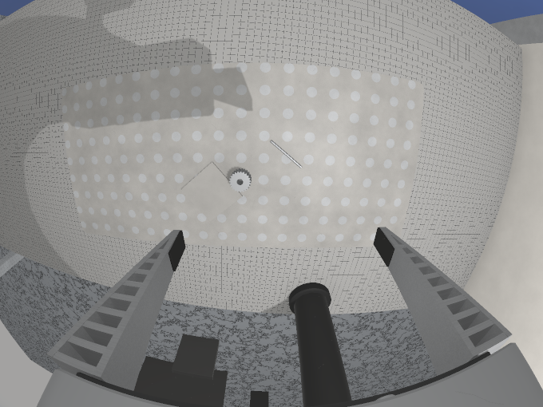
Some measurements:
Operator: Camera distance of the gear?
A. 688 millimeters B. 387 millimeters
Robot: B
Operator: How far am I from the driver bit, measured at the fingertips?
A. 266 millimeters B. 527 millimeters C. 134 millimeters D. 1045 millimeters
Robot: A
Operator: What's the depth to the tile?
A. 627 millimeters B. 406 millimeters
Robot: B
